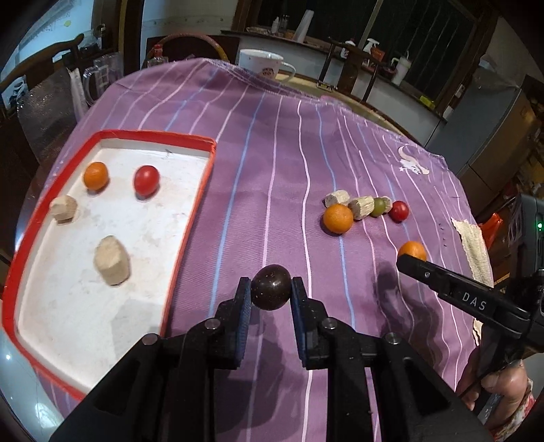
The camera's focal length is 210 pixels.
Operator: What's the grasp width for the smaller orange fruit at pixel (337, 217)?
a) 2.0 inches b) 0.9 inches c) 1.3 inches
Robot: c) 1.3 inches
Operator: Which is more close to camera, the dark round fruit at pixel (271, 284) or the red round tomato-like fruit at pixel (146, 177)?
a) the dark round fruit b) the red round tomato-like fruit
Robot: a) the dark round fruit
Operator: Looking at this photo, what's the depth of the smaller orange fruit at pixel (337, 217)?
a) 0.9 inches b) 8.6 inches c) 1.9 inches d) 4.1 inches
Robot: b) 8.6 inches
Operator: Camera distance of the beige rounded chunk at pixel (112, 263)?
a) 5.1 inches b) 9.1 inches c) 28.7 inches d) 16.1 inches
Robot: a) 5.1 inches
